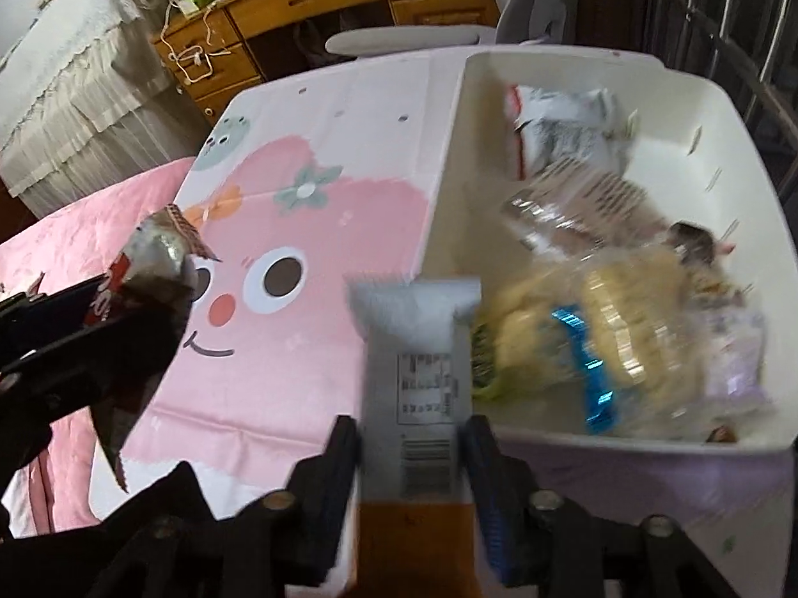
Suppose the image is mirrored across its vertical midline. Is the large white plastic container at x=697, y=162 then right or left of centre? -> Left
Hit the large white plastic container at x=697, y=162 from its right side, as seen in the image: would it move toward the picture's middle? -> Yes
